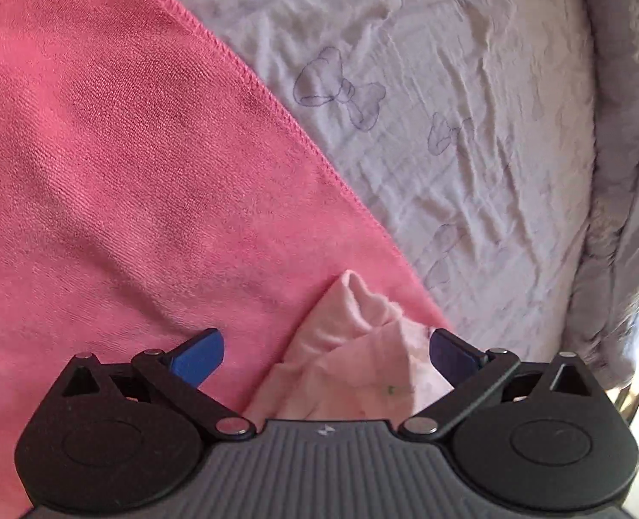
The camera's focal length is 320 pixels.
the spot at <161, 92> depth (from camera) = 8.6 cm.
distance camera to the spot at <423, 28> = 13.7 cm.
the spot at <113, 331> depth value = 10.6 cm.
sensor-to-spot at <335, 287> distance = 15.3 cm.
measured depth of the spot at <595, 256> = 57.4 cm.
depth reading for the spot at <220, 461> = 5.1 cm.
depth reading for the spot at <109, 95> = 7.5 cm.
